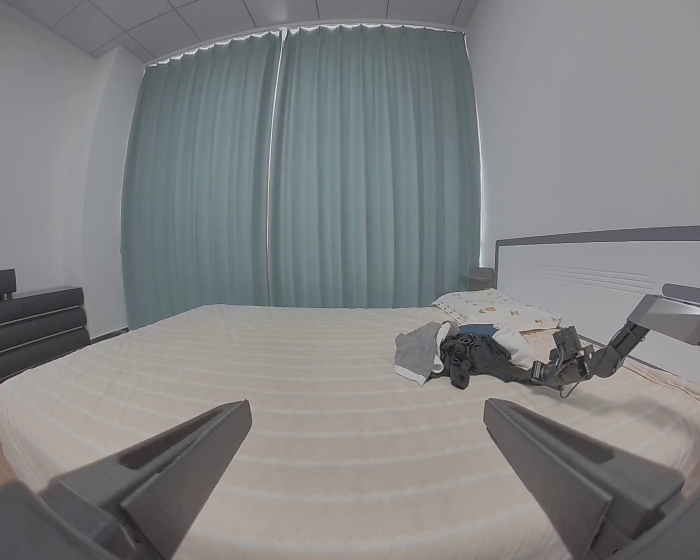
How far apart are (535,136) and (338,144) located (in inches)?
54.98

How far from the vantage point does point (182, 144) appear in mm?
1920

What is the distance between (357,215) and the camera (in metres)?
1.926

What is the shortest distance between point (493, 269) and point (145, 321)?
3.119 metres

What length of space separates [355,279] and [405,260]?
1.380 ft

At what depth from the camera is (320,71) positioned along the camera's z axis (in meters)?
1.801

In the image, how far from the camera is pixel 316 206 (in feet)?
6.343

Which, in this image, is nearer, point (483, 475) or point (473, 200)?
point (483, 475)

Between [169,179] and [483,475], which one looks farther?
[169,179]

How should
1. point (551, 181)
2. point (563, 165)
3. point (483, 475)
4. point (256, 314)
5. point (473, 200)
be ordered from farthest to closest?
point (473, 200) > point (256, 314) > point (551, 181) > point (563, 165) > point (483, 475)

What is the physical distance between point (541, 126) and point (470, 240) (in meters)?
1.038

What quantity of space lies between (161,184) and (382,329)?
2351 millimetres

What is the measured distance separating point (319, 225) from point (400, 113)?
1.134 metres

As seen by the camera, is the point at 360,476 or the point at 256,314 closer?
the point at 360,476

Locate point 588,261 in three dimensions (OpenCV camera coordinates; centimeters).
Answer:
(94.9, -7.4, 76.6)

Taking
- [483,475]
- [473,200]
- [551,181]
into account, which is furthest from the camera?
[473,200]

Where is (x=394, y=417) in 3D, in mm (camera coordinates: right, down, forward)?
(94, 299, 506)

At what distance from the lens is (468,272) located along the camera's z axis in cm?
193.6

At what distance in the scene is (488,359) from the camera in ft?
2.232

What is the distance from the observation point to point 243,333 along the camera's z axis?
1.087m

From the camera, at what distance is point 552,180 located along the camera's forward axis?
0.982m

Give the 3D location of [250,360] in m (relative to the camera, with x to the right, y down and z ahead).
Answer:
(-0.333, 0.265, 0.796)

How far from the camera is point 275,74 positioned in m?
1.816
